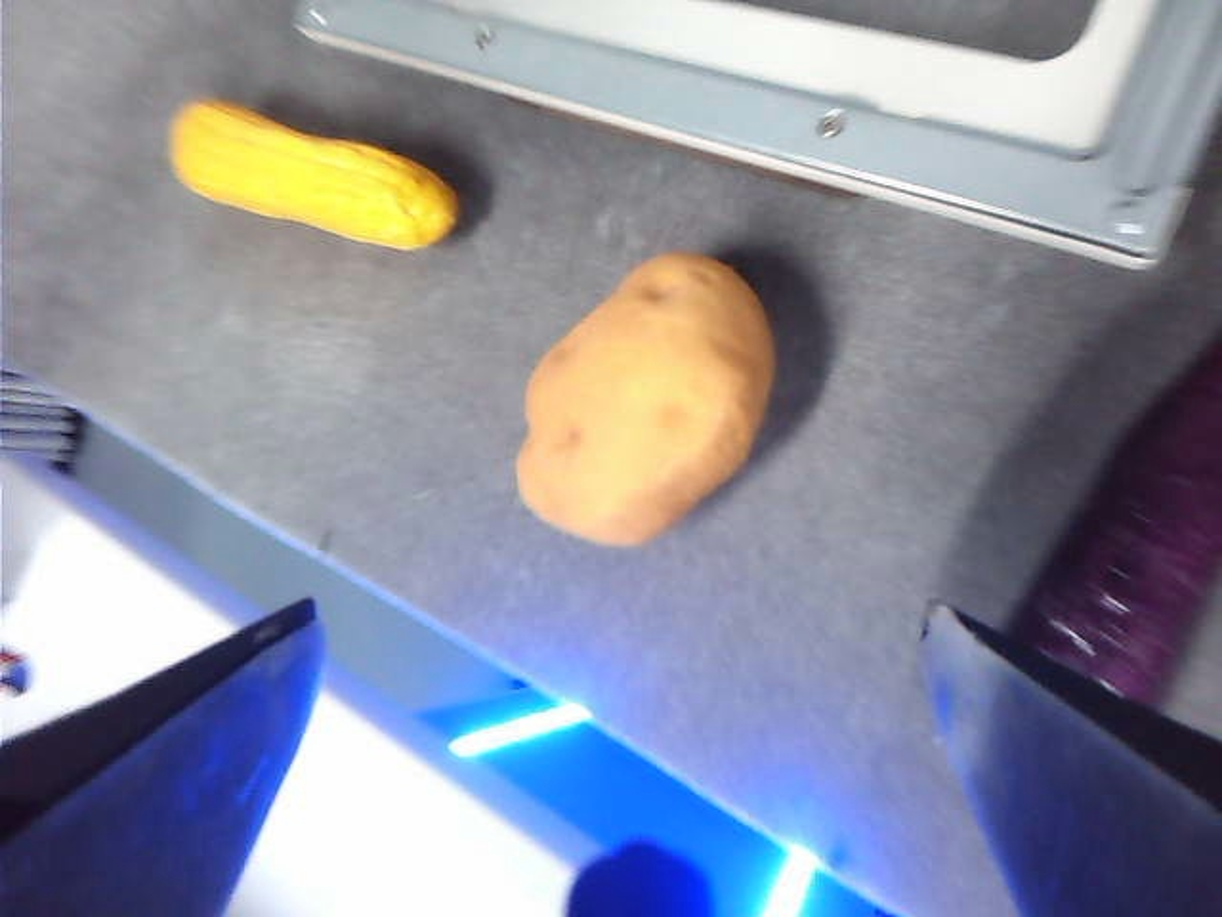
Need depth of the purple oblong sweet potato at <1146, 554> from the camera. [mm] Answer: 201 mm
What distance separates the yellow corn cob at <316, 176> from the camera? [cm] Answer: 31.5 cm
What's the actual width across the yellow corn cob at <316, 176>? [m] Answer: 0.033 m
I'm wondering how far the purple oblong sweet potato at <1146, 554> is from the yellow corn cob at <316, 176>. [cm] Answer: 28.9 cm
